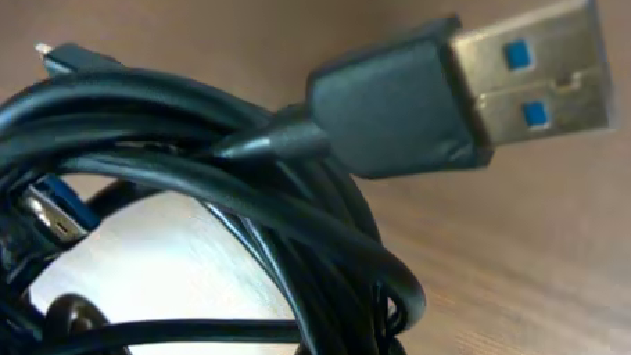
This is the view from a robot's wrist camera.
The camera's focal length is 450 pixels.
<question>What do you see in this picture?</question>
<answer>A coiled bundle of black cable with metal USB connectors lies over a brown surface, with a bright white patch showing through the loop.</answer>
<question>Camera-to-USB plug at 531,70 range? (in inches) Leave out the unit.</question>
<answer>2.3</answer>
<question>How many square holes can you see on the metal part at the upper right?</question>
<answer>Two.</answer>
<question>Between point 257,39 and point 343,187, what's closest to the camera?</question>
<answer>point 343,187</answer>
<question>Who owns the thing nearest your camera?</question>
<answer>I can't tell from the photo who owns it.</answer>
